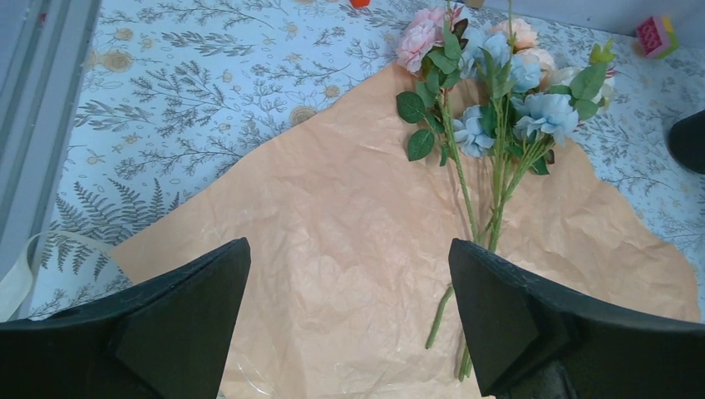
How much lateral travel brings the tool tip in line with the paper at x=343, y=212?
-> 10 millimeters left
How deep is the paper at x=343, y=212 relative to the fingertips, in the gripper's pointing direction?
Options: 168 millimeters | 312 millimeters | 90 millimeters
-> 168 millimeters
